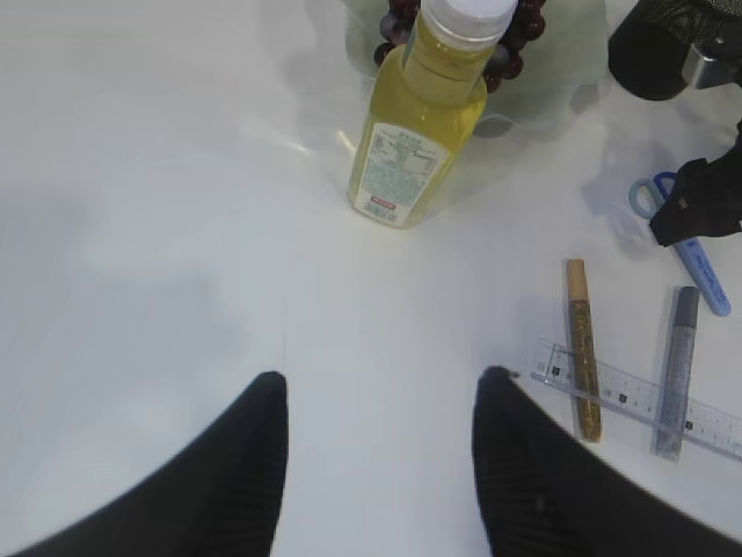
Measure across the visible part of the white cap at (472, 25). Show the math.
True size ~ 3.5 cm
Opposite edges: (428, 25), (508, 25)
Size in the image = 508 - 428 = 80 px
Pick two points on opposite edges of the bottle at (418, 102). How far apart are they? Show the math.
True size ~ 5.8 cm
Opposite edges: (375, 89), (477, 120)
Size in the image = sqrt((477 - 375)**2 + (120 - 89)**2) = 107 px
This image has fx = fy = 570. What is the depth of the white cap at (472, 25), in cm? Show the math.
Depth = focal length * true size / size in the image = 570 * 3.5 / 80 = 24.9 cm
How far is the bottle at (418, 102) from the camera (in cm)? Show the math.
Depth = focal length * true size / size in the image = 570 * 5.8 / 107 = 30.9 cm
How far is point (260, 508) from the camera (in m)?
0.096
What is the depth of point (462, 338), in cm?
40.5
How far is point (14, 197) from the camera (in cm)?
39.0
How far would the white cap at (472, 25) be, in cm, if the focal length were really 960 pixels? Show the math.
Depth = focal length * true size / size in the image = 960 * 3.5 / 80 = 42.0 cm
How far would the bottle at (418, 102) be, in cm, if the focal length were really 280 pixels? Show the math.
Depth = focal length * true size / size in the image = 280 * 5.8 / 107 = 15.2 cm
